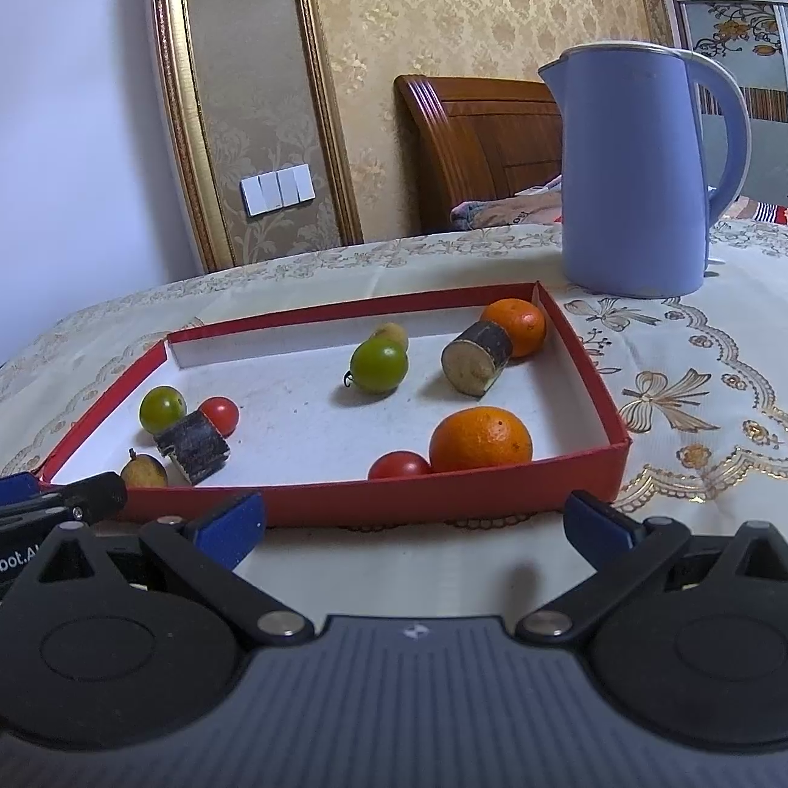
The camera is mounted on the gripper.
The longer of the green tomato near (378, 366) and the blue electric kettle in real life is the blue electric kettle.
To place the green fruit near (161, 407) at the embroidered cream cloth near (763, 390), the robot would have to move it horizontally to the right in the image.
In the image, the embroidered cream cloth near (763, 390) is, relative to the green tomato near (378, 366), on the right.
